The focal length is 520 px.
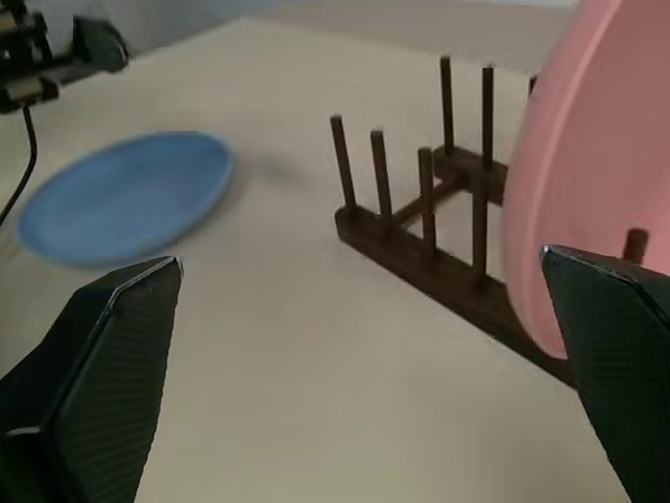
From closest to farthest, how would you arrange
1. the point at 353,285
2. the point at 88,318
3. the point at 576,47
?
the point at 88,318, the point at 576,47, the point at 353,285

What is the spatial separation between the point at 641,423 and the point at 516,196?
96 millimetres

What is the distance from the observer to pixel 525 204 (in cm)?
15.8

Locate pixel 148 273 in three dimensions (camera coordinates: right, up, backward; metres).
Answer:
(-0.031, -0.004, -0.085)

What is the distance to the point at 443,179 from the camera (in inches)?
15.74

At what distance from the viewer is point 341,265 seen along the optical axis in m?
0.352

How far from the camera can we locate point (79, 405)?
61 millimetres

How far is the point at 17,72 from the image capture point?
0.920 feet

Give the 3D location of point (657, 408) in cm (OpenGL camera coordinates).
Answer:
(4.4, -2.1, -7.2)

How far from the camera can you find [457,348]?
283mm

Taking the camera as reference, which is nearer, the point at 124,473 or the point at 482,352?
the point at 124,473

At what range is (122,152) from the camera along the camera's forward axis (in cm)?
50.3

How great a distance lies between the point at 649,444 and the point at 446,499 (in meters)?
0.169

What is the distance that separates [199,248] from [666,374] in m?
0.351

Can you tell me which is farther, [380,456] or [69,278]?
[69,278]

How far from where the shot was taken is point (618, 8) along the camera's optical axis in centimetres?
14.2

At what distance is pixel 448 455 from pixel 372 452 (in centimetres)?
3.5
